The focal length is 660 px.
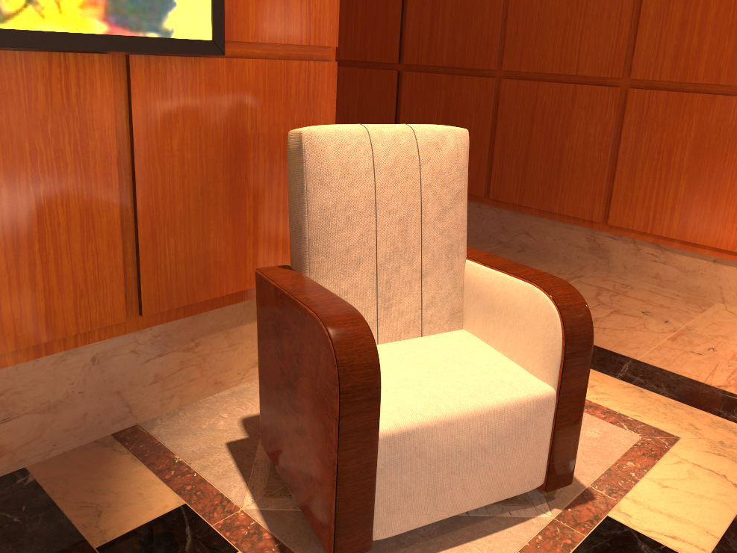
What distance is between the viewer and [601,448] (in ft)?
6.92

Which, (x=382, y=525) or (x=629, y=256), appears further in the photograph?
(x=629, y=256)

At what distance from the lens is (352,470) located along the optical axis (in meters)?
1.47

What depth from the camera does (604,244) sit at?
383 cm

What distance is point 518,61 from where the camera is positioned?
3.90 metres

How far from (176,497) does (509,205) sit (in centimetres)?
296

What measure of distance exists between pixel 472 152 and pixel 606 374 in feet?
6.76

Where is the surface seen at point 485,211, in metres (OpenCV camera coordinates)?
(0.77, -0.43, 4.35)

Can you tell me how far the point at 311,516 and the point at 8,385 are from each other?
885 mm

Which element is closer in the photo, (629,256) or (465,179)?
(465,179)

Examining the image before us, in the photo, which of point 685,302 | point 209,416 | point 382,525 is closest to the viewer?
point 382,525

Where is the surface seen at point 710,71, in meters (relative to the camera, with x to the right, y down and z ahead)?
(1.68, -1.01, 3.20)

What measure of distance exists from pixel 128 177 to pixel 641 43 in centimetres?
277

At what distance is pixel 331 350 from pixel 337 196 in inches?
20.0

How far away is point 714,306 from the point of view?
11.2 feet

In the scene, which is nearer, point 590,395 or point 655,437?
point 655,437

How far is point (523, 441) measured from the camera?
1.70 meters

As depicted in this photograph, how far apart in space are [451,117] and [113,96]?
292 cm

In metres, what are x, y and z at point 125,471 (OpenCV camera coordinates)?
(-0.68, 0.55, 1.88)

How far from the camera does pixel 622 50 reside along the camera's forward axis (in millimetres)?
3471

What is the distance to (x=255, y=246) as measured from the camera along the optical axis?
2215 millimetres

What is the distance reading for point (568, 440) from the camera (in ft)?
5.89

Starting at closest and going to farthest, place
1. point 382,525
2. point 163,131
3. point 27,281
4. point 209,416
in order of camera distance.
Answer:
1. point 382,525
2. point 27,281
3. point 163,131
4. point 209,416
